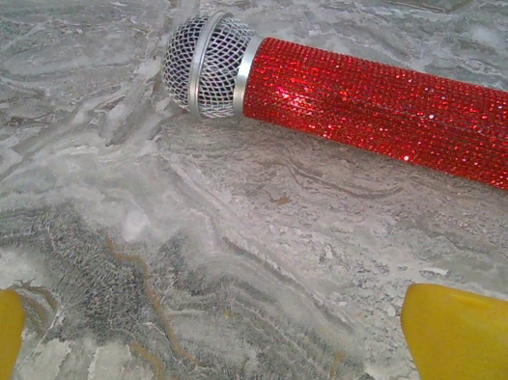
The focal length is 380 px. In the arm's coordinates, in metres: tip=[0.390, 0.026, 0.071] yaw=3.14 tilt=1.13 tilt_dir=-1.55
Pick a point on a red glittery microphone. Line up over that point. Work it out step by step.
Red glittery microphone: at (353, 98)
Where the gripper would land: (214, 359)
Gap right in the picture ≈ 0.060 m
Gap up in the picture ≈ 0.089 m
Picture right, in the arm's axes = (cos(yaw), sin(yaw)) = (cos(3.14), sin(3.14)) = (-1.000, 0.002)
Picture up, in the arm's axes = (-sin(yaw), cos(yaw)) = (-0.002, -1.000)
Move = gap right × picture right + gap up × picture up = 0.060 × (-1.000, 0.002) + 0.089 × (-0.002, -1.000) = (-0.060, -0.089) m
New position = tip + move = (0.390, 0.026) + (-0.060, -0.089) = (0.330, -0.063) m
Length of the move = √((-0.060)² + (-0.089)²) = 0.107 m
Lined up before moving (within 0.02 m)? 0.107 ≥ 0.02, so no
